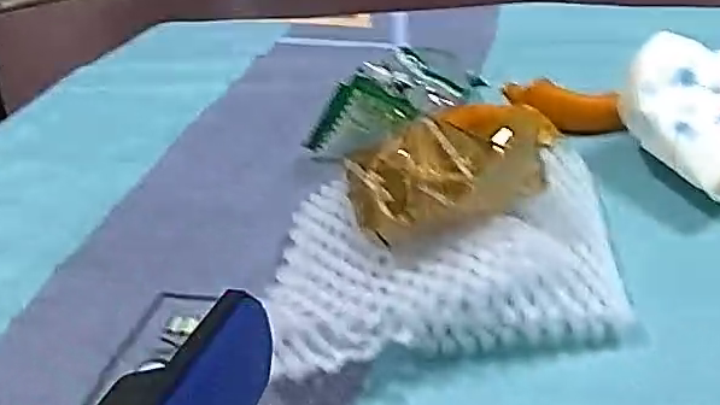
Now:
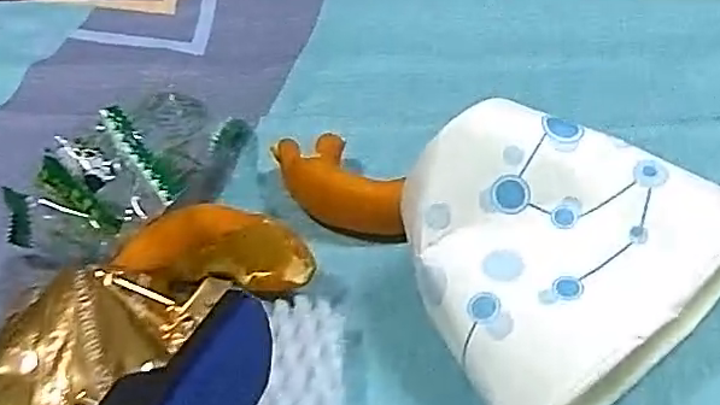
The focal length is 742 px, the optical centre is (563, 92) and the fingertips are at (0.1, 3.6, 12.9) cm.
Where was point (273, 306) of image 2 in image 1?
[542, 151]
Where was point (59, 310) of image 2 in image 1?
[415, 142]
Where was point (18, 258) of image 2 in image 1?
[307, 157]
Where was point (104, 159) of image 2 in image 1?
[404, 76]
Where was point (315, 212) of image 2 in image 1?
[548, 113]
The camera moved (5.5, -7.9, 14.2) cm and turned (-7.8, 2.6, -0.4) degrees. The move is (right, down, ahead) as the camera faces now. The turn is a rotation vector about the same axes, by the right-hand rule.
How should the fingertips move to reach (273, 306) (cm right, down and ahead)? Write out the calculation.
In image 1: (542, 151)
Lens distortion: significant, but it mostly cancels in the depth
Corrected for the turn = (542, 151) rotated by (7.8, -2.6, 0.4) degrees = (508, 50)
Parallax in y = 50 − 306 = -256 px
Pixels from centre = 50 − 92 = -42 px
Depth = (focal length × move down − pixels from centre × move ahead) / parallax = (742 × (-7.9) − (-42) × 14.2) / (-256) = (-5861.8 − (-596.4)) / (-256) = -5265.4 / (-256) = 20.6 cm
Right of the camera ≈ -8.7 cm
Down from the camera ≈ 6.5 cm
From the fingertips = (right, down, depth) − fingertips = (-8.7, 6.5, 20.6) − (0.1, 3.6, 12.9) = (-8.8, 2.9, 7.7) cm
Between the fingers? no
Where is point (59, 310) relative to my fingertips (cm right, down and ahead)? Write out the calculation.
In image 1: (415, 142)
Lens distortion: too large to triangulate
Estimated depth ≈ 15.1 cm
Right of the camera ≈ -12.8 cm
Down from the camera ≈ 5.5 cm
From the fingertips = (right, down, depth) − fingertips = (-12.8, 5.5, 15.1) − (0.1, 3.6, 12.9) = (-12.9, 1.9, 2.2) cm
Between the fingers? no
